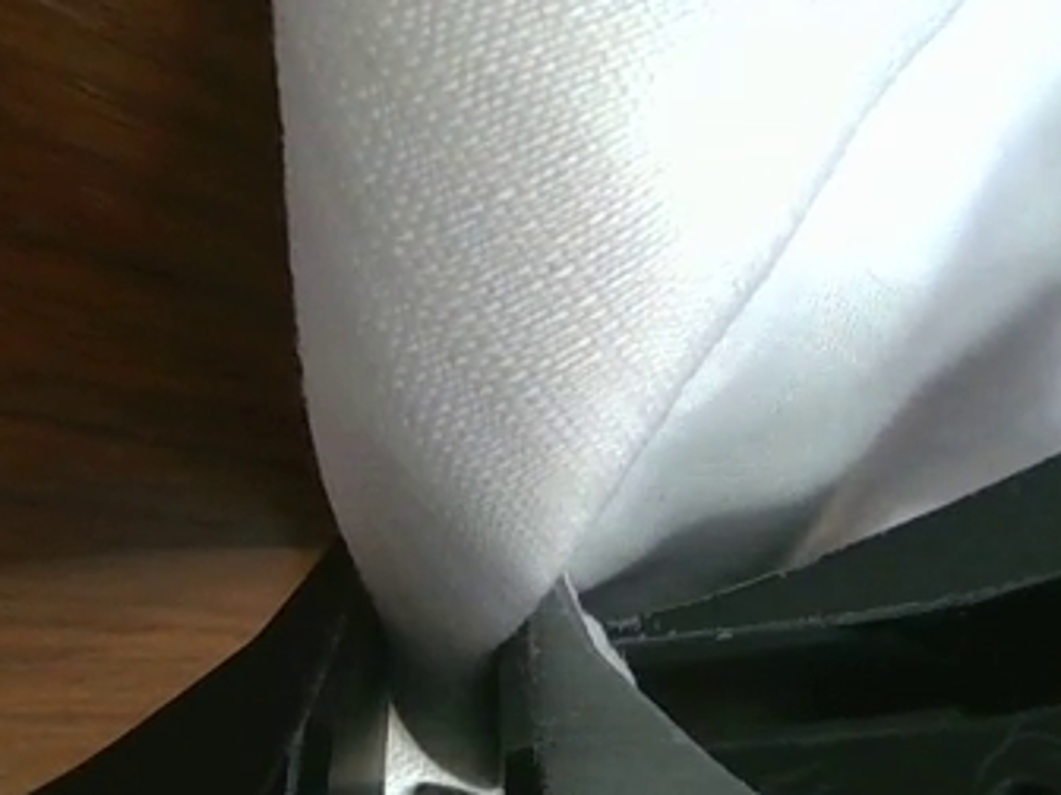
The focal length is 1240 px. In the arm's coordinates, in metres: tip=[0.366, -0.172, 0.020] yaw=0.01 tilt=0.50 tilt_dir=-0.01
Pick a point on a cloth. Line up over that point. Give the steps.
Cloth: at (791, 130)
Where the gripper would land: (414, 512)
Offset right in the picture ≈ 0.030 m
Offset up in the picture ≈ 0.063 m
Picture right, in the arm's axes = (cos(yaw), sin(yaw)) = (cos(0.01), sin(0.01)) = (1.000, 0.010)
Picture up, in the arm's axes = (-sin(yaw), cos(yaw)) = (-0.010, 1.000)
Move = offset right × picture right + offset up × picture up = 0.030 × (1.000, 0.010) + 0.063 × (-0.010, 1.000) = (0.029, 0.063) m
Goal = tip + move = (0.366, -0.172) + (0.029, 0.063) = (0.395, -0.109) m
Distance to move = √(0.029² + 0.063²) = 0.069 m
Lined up before moving (within 0.02 m)? 0.069 ≥ 0.02, so no
